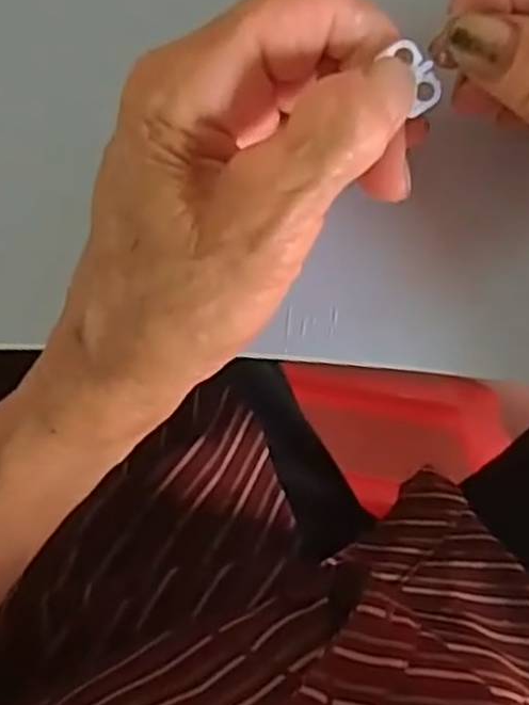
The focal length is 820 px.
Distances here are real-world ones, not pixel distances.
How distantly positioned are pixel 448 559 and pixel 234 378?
0.495 feet

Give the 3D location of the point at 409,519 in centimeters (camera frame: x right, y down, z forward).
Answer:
(7.8, 9.1, 44.1)

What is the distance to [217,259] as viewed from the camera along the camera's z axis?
19.0 centimetres

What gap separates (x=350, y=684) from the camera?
30.0cm

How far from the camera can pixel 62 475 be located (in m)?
0.233

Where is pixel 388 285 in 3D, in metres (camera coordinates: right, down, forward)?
(0.040, -0.022, 0.264)

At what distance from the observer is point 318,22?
19.7 centimetres

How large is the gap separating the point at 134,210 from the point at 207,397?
10.56 inches

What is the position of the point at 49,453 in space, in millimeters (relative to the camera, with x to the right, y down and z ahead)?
(-56, 27, 223)

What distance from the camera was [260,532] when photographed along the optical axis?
1.392 feet

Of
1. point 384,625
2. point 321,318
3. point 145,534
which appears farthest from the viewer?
point 145,534

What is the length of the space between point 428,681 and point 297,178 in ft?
0.742

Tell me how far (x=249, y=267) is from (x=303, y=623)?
0.602 feet

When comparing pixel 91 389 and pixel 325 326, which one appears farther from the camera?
pixel 325 326

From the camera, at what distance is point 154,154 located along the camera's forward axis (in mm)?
194

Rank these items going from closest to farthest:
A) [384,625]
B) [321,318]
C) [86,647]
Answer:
[321,318]
[384,625]
[86,647]

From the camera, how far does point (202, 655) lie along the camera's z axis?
0.315 meters

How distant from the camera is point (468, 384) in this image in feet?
3.020

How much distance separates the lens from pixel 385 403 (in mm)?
796

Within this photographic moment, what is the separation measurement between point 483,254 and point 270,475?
208 mm

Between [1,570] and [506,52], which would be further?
[1,570]

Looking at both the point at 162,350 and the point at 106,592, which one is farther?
the point at 106,592

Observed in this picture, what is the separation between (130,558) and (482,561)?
182 millimetres
